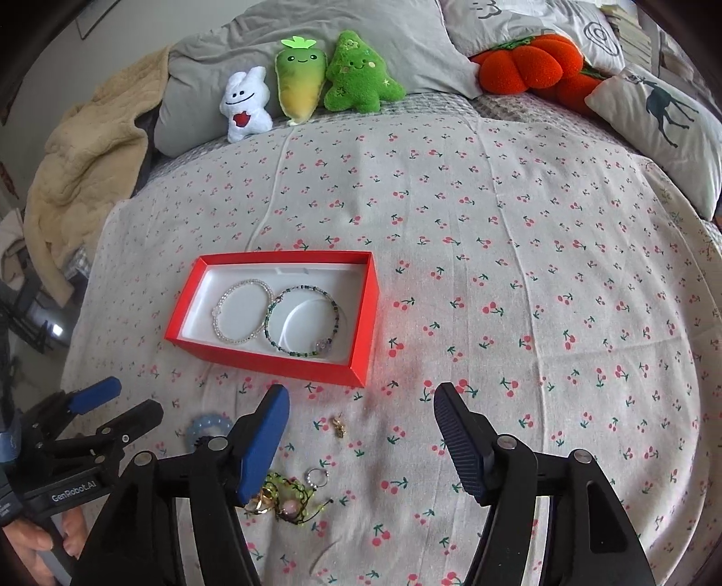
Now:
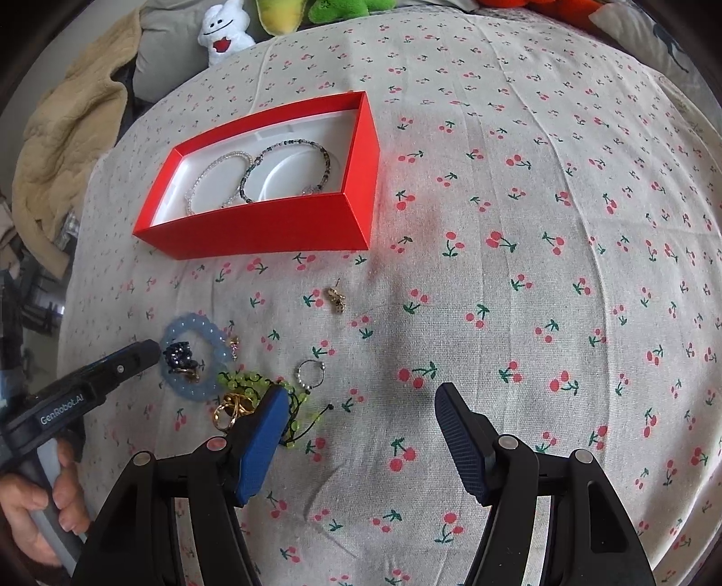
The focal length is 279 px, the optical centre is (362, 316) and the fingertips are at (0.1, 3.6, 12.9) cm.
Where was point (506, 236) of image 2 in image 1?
[470, 383]
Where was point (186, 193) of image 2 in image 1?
[212, 308]
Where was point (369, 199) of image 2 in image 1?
[368, 348]
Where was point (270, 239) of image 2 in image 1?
[287, 370]
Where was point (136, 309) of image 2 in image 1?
[161, 394]
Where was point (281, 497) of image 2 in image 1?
[292, 559]
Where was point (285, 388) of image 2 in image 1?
[298, 486]
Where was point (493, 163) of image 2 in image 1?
[471, 312]
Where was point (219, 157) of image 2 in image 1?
[242, 280]
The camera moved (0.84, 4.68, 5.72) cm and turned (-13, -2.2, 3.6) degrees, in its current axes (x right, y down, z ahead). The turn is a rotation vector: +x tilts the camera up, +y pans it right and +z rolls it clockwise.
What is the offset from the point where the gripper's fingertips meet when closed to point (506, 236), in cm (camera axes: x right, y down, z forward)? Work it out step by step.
In image 1: (470, 383)
Lens distortion: too large to triangulate
Depth ≈ 14.1 cm
Right of the camera ≈ 8.3 cm
Down from the camera ≈ -4.6 cm
Offset = (right, down, depth) - fingertips = (8.3, -4.6, 14.1) - (0.1, 3.6, 12.9) = (8.2, -8.2, 1.2) cm
Would the fingertips close on that exact spot? no
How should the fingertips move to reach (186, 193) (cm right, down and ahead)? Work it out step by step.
In image 1: (212, 308)
Lens distortion: too large to triangulate
Depth ≈ 17.4 cm
Right of the camera ≈ -14.1 cm
Down from the camera ≈ -9.9 cm
Offset = (right, down, depth) - fingertips = (-14.1, -9.9, 17.4) - (0.1, 3.6, 12.9) = (-14.2, -13.5, 4.5) cm
Would the fingertips close on that exact spot? no
